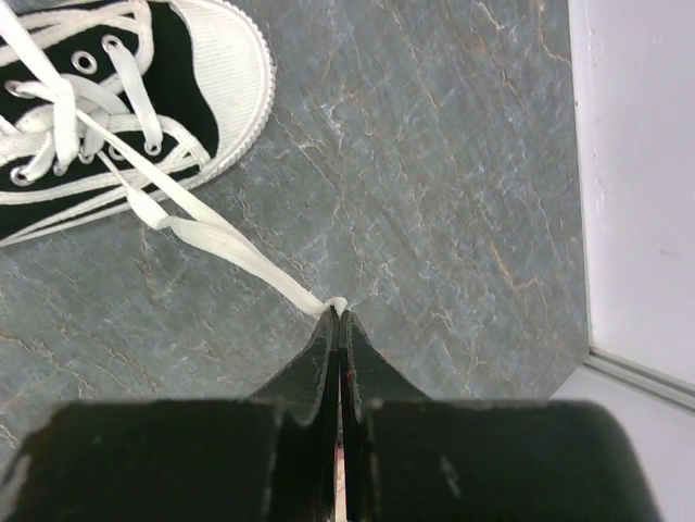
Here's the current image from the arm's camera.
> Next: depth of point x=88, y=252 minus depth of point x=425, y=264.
roughly -15.3 cm
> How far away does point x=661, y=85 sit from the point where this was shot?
roughly 41.3 cm
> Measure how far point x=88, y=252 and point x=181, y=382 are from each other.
roughly 10.4 cm
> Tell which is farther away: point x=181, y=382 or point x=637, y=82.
point x=637, y=82
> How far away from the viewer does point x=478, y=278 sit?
roughly 43.8 cm
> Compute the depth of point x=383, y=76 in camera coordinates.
roughly 31.7 cm
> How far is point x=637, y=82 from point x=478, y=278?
roughly 25.6 cm
